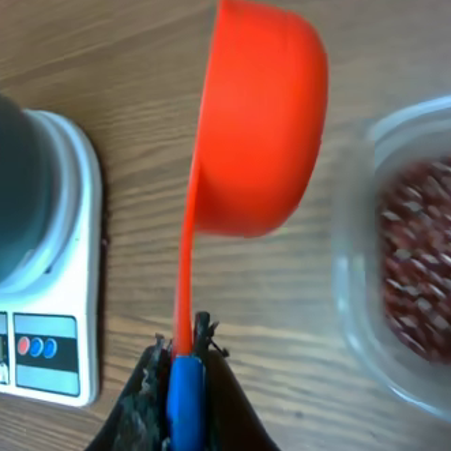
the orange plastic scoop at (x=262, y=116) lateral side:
Right
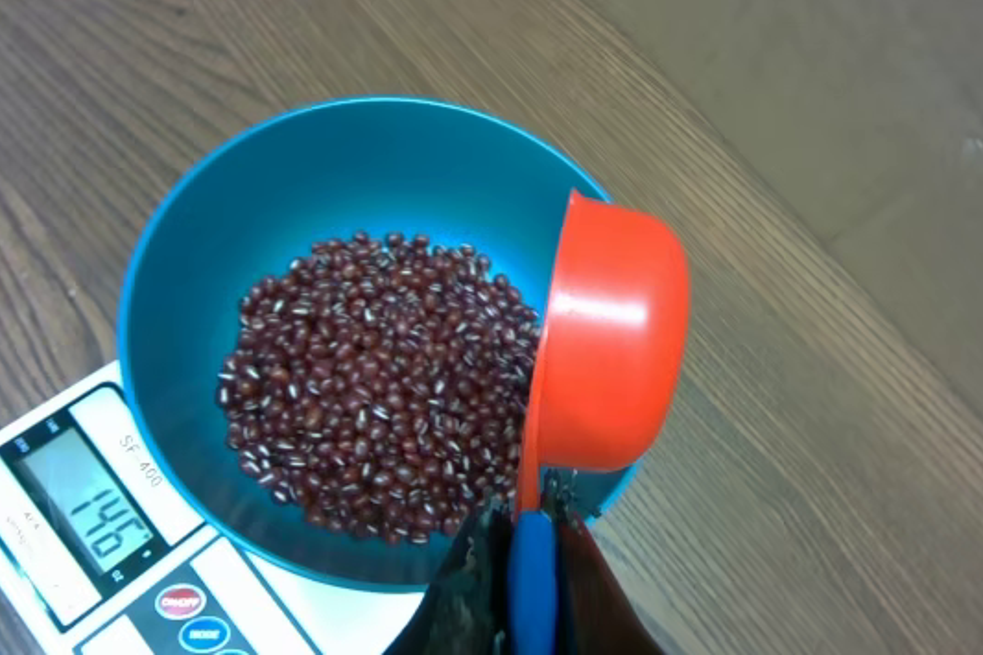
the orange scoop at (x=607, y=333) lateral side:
Right
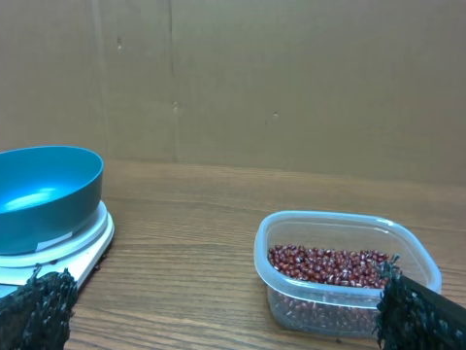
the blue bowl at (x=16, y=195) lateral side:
Left
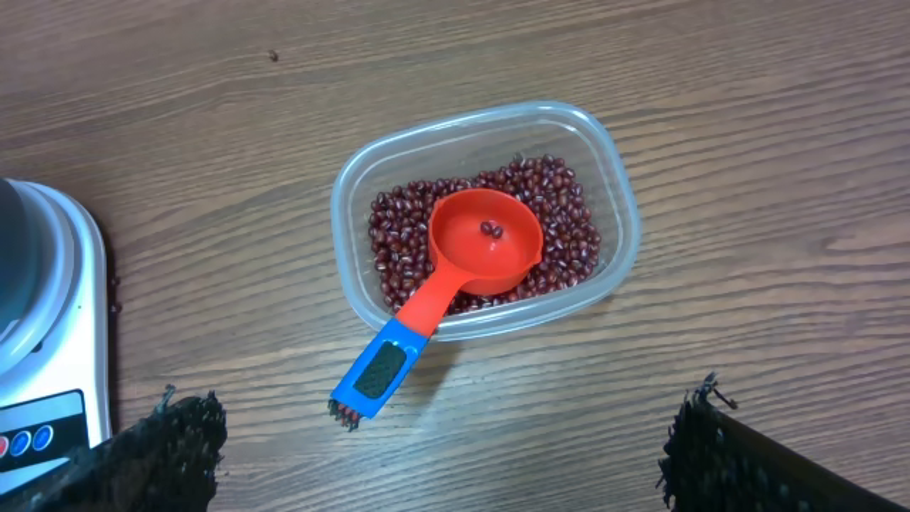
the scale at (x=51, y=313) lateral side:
Left
